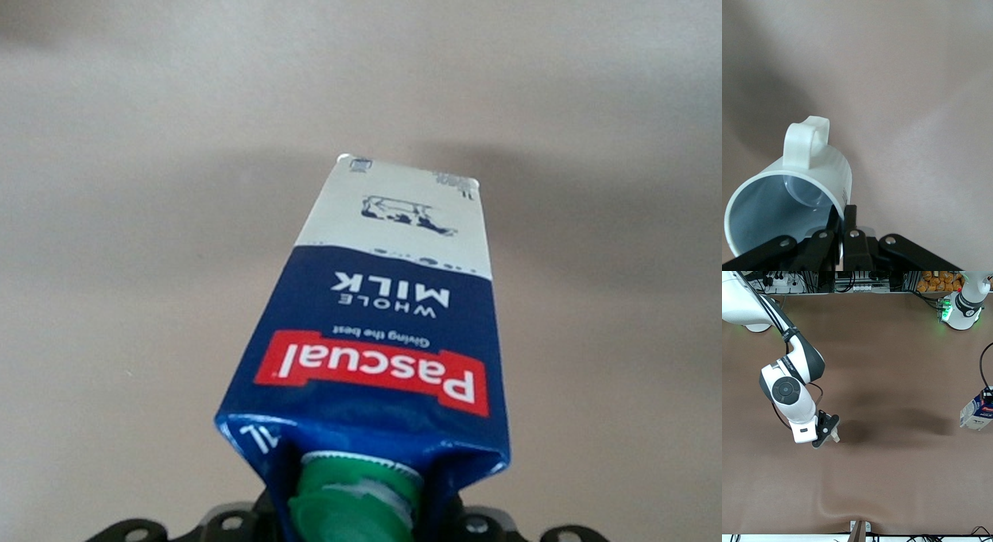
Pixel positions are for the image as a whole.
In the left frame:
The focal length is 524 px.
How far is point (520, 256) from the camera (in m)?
0.45
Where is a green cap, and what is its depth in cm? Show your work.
Position in the image: (357, 521)
Endpoints: (289, 508), (414, 537)
Span in pixels = √((414 - 289)² + (537 - 508)²) = 128 px
Actual span ≈ 2.7 cm
Depth = focal length · actual span / span in pixels = 524 · 2.7 / 128 = 11.1 cm
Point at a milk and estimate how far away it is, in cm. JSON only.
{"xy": [375, 337], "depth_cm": 12.4}
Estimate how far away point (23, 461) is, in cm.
57.0
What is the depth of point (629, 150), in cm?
40.9
